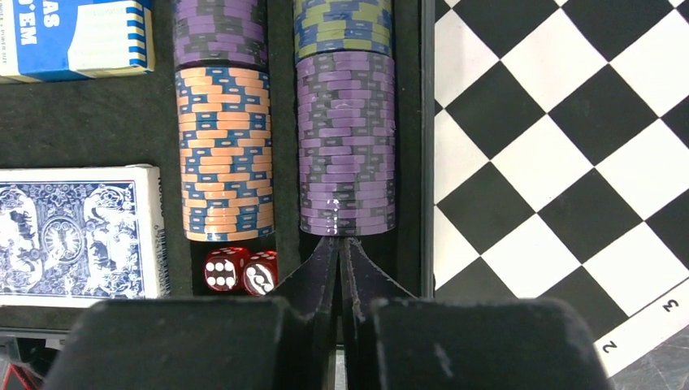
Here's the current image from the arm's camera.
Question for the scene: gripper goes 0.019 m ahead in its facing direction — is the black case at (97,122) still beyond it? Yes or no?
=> yes
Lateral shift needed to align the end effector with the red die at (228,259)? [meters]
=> left 0.051 m
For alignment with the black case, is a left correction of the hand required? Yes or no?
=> yes
